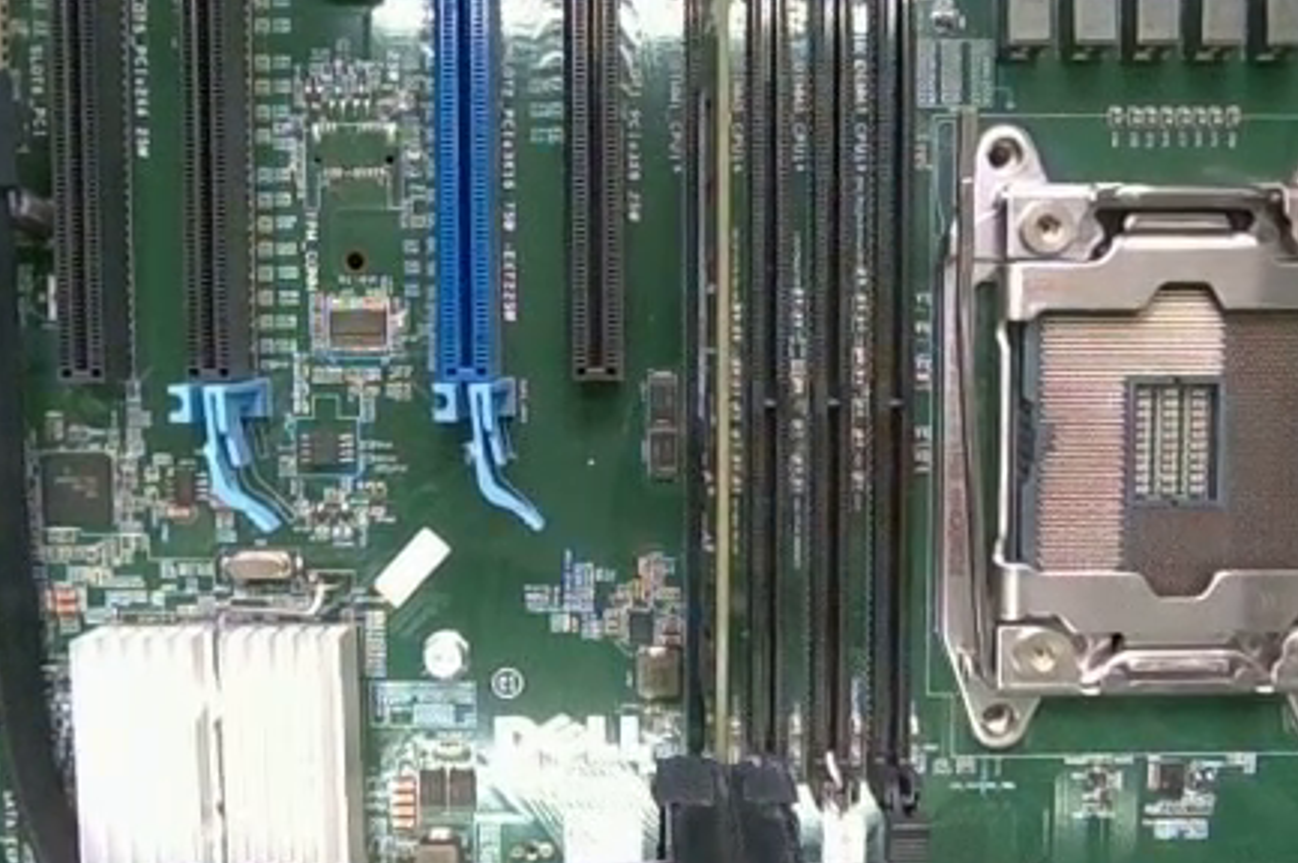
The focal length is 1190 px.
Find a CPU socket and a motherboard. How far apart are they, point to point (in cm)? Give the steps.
CPU socket: at (1173, 409), depth ~ 19.5 cm
Motherboard: at (711, 229), depth ~ 19.4 cm
Difference in the image plane ~ 8.2 cm
Depth difference = 19.5 - 19.4 = 0.1 cm
Straight-line distance = sqrt(difference in the image plane**2 + depth difference**2) = sqrt(8.2**2 + 0.1**2) = 8.2 cm
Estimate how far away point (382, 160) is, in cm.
19.5
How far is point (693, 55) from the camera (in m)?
0.193
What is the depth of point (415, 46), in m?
0.194
